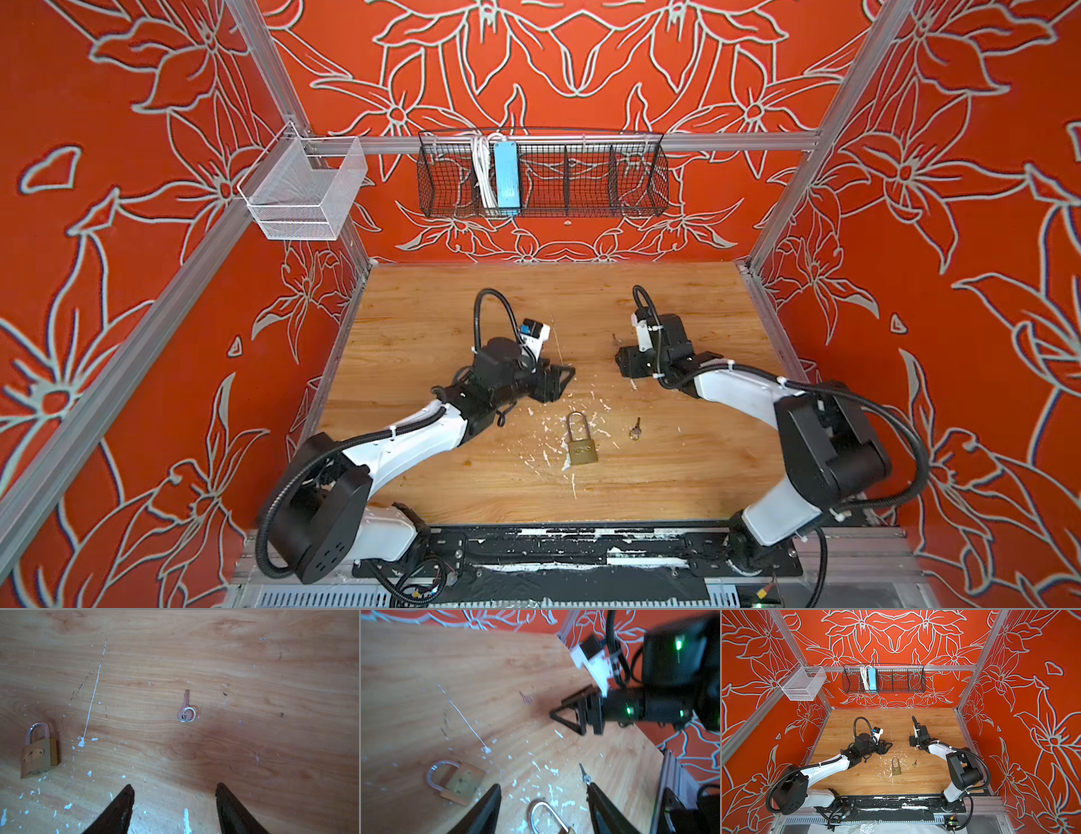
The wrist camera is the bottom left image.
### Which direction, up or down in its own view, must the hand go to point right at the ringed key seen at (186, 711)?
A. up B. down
A

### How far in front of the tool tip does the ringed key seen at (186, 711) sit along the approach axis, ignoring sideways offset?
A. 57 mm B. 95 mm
B

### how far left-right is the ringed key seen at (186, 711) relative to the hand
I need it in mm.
right: 17 mm

